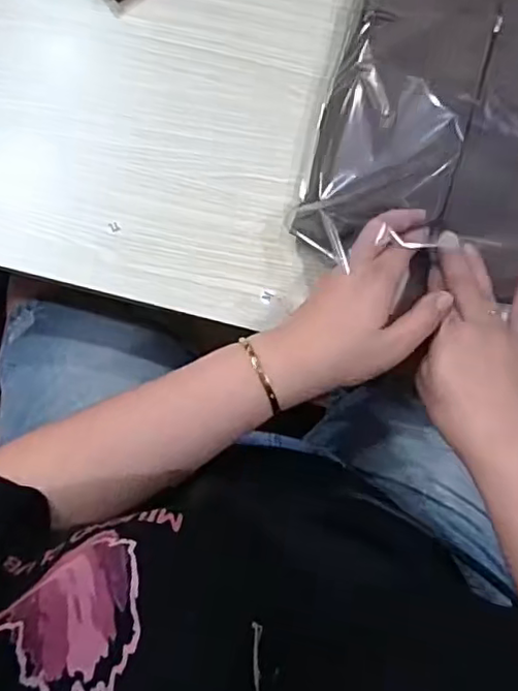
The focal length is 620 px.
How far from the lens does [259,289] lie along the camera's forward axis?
19.52 inches

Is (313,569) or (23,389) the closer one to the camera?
(313,569)

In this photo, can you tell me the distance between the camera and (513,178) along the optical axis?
0.461 m

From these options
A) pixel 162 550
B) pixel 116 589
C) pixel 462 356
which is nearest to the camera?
pixel 116 589

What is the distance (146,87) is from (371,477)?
39.3cm

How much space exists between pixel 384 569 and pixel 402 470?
0.172m

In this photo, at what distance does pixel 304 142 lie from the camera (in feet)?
1.644

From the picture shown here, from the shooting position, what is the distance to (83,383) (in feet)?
1.864

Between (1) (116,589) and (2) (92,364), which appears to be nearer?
(1) (116,589)

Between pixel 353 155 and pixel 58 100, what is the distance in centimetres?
26.6

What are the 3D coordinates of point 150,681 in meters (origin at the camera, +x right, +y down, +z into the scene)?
(-0.059, 0.176, 0.361)

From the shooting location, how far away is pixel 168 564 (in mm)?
377

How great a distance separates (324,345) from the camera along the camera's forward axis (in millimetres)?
420

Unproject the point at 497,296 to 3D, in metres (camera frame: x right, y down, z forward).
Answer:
(0.180, -0.039, 0.471)

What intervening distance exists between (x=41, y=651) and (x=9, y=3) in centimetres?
53.1

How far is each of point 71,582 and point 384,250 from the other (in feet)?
0.944

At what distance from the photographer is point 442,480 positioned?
1.763 ft

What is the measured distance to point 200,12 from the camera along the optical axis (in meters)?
0.532

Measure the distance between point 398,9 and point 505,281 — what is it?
0.241 m

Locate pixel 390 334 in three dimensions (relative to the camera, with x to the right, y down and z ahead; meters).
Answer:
(0.089, -0.010, 0.424)

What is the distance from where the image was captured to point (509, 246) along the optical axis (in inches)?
18.41

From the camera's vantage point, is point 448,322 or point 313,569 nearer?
point 313,569

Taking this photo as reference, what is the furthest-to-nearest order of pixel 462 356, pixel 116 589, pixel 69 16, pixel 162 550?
pixel 69 16 → pixel 462 356 → pixel 162 550 → pixel 116 589
